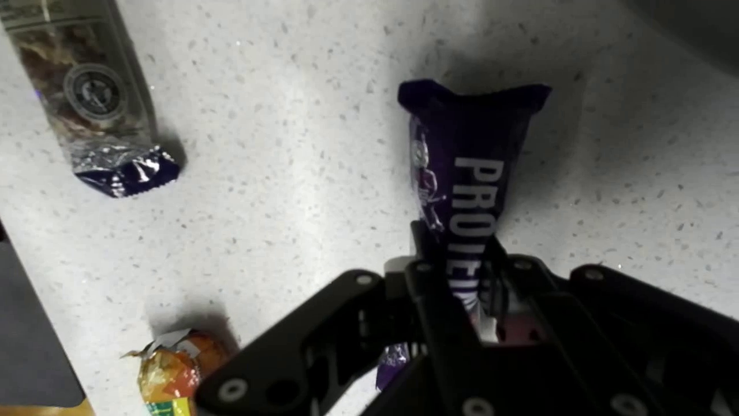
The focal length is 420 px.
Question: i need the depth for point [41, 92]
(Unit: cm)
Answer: 15.1 cm.

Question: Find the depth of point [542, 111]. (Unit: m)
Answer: 0.155 m.

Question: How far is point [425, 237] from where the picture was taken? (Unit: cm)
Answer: 14.7 cm.

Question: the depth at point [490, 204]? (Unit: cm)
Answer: 13.8 cm.

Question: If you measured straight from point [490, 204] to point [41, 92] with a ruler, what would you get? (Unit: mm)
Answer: 163 mm.

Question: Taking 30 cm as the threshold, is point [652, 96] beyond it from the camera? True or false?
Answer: False.

